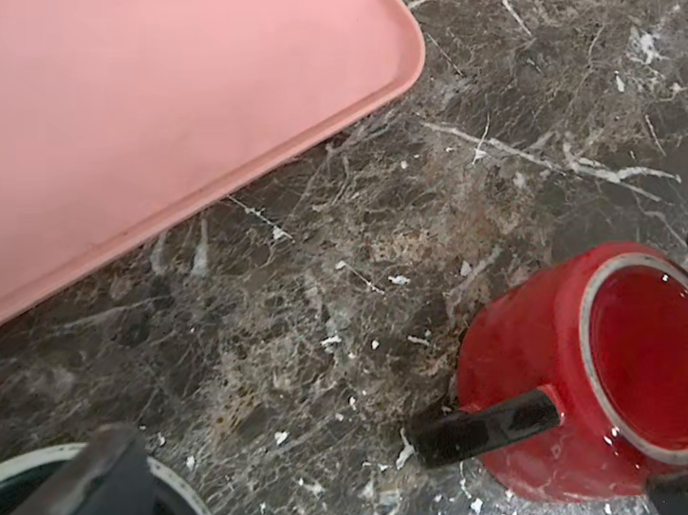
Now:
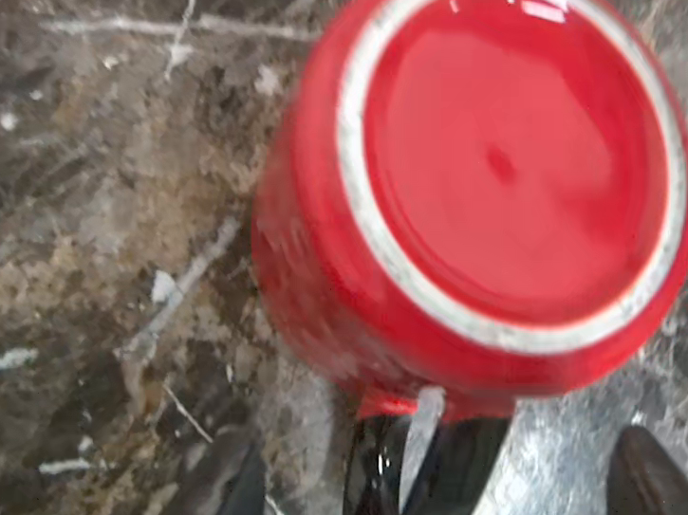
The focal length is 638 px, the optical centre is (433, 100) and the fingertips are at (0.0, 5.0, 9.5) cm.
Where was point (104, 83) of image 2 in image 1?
[445, 159]
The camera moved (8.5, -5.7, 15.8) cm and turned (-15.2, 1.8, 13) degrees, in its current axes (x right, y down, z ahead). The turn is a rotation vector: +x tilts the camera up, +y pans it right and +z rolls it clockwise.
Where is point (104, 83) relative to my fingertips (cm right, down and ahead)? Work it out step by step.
Match in image 1: (445, 159)
Lens distortion: small
Without the rotation = (445, 159) rotated by (15.2, -1.8, -13) degrees = (419, -12)
Disparity in x = 419 - 104 = 315 px
Pixels from centre = 419 - 433 = -14 px
Depth = (focal length * move right - pixels from centre * move ahead) / disparity = (638 * 8.5 - (-14) * 15.8) / 315 = (5423 - (-221.2)) / 315 = 5644.2 / 315 = 17.9 cm
Right of the camera = (x - centre x) * depth / focal length = (104 - 433) * 17.9 / 638 = -9.2 cm
Down from the camera = (y - centre y) * depth / focal length = (83 - 100) * 17.9 / 638 = -0.5 cm
Offset = (right, down, depth) - fingertips = (-9.2, -0.5, 17.9) - (0.0, 5.0, 9.5) = (-9.2, -5.5, 8.4) cm
Is that point where the fingertips would close? no
